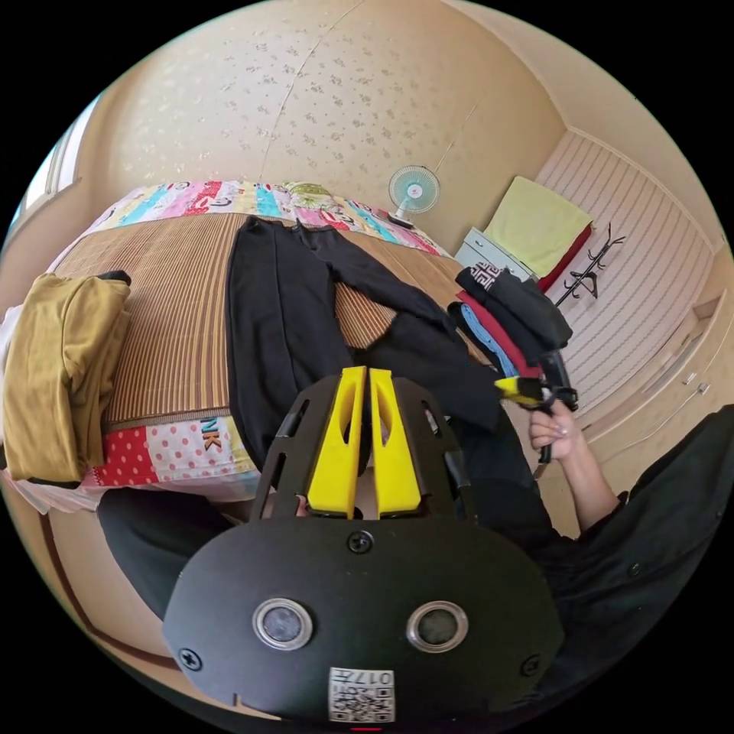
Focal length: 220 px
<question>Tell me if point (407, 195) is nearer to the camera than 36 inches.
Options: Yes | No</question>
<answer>No</answer>
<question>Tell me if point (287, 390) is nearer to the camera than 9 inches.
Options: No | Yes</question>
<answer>No</answer>
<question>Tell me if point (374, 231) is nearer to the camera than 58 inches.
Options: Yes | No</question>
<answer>Yes</answer>
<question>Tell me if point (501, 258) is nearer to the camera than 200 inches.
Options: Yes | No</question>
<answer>Yes</answer>
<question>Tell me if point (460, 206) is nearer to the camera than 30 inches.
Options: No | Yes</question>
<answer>No</answer>
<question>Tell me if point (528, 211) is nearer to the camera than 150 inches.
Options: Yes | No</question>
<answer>Yes</answer>
